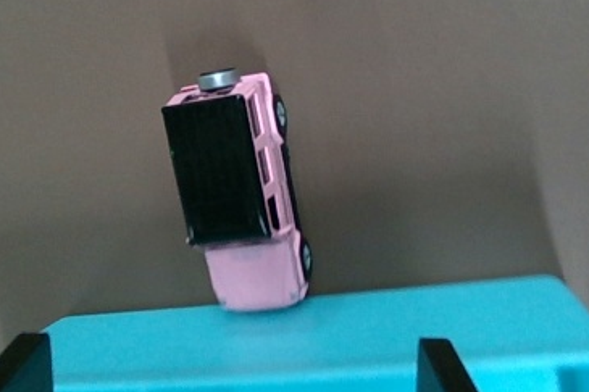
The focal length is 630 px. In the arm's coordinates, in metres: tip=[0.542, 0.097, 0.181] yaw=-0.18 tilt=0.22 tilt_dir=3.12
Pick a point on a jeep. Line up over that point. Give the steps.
Jeep: at (241, 202)
Spot straight below the gripper: (329, 184)
Error right in the image: about -0.034 m
Error up in the image: about 0.003 m
Image right, in the arm's axes = (cos(yaw), sin(yaw)) = (cos(-0.18), sin(-0.18)) = (0.984, -0.179)
Image up, in the arm's axes = (-sin(yaw), cos(yaw)) = (0.179, 0.984)
Move = error right * image right + error up * image up = -0.034 * (0.984, -0.179) + 0.003 * (0.179, 0.984) = (-0.033, 0.009) m
Target = tip + move = (0.542, 0.097) + (-0.033, 0.009) = (0.509, 0.106) m
Length of the move = sqrt((-0.033)^2 + 0.009^2) = 0.034 m
Lined up before moving (within 0.02 m)? 0.034 >= 0.02, so no
